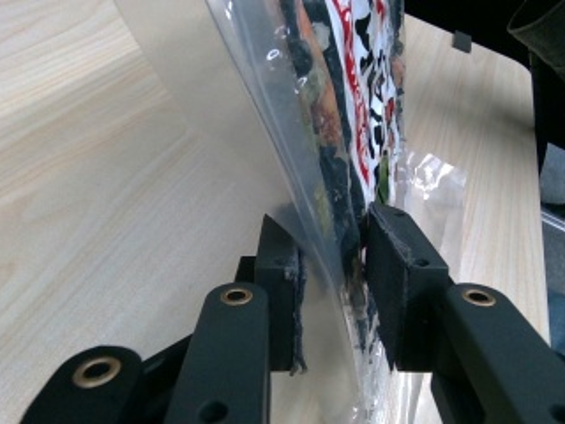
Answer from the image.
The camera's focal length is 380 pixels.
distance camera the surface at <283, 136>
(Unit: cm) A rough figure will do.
8 cm
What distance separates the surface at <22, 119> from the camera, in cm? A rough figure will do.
21 cm
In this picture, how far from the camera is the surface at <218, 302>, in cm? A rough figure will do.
7 cm
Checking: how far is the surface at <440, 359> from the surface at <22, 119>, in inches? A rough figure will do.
9 in
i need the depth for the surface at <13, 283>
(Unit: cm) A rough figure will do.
16 cm
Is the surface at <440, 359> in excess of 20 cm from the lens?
Nope
